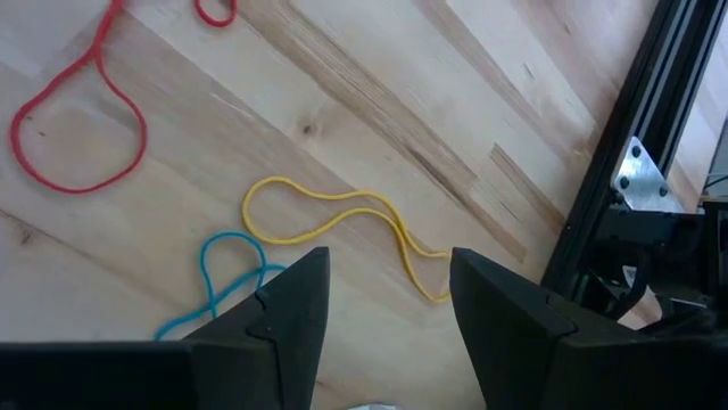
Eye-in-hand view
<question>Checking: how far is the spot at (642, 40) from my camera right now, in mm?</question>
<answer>340</answer>
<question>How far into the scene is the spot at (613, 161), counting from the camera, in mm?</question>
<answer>288</answer>
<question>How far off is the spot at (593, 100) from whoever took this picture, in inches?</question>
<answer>12.0</answer>
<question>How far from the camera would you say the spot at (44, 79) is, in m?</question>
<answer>0.138</answer>
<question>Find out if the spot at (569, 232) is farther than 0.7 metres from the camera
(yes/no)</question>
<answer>no</answer>
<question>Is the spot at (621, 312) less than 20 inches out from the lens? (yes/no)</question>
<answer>yes</answer>
